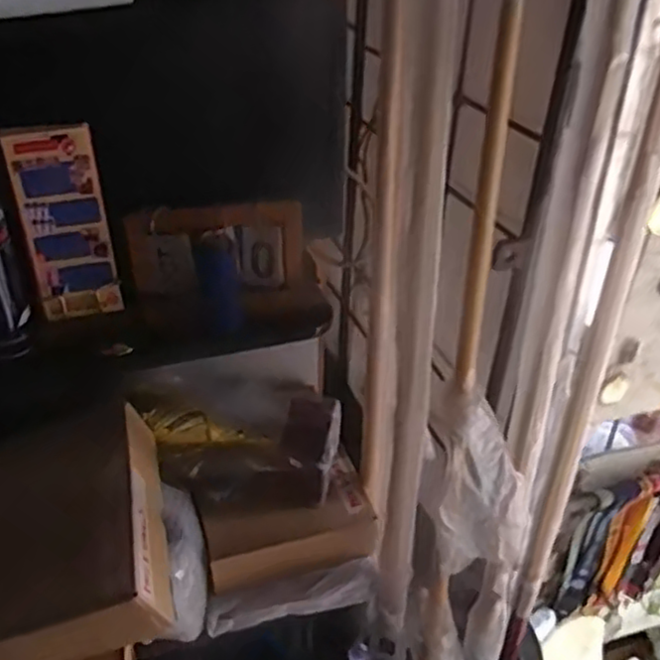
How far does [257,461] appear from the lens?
816mm

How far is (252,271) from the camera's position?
822 millimetres

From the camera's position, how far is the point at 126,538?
60.1cm

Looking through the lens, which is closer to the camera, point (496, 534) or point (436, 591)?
point (496, 534)

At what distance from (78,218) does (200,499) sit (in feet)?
1.133

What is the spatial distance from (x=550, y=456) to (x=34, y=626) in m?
0.561

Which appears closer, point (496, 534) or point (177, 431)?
point (496, 534)

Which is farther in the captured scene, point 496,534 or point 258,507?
point 258,507

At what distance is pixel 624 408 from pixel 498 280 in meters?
0.352

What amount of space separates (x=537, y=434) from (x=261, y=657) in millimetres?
867

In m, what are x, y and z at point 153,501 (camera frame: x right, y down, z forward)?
(-0.186, 0.181, 0.686)

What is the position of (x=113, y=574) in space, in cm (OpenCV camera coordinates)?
(-19.4, 21.9, 57.8)

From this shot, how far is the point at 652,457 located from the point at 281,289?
70.3 cm

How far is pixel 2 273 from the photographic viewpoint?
683 mm

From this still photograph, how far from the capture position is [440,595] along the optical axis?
0.768 metres

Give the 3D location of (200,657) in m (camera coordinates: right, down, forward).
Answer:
(-0.150, 0.378, 0.744)

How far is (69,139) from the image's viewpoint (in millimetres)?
685

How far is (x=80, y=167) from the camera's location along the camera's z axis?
0.704 metres

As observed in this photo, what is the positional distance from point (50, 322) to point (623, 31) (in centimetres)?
58.3

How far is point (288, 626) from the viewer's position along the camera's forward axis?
1263mm

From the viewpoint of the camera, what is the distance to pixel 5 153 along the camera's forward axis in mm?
665
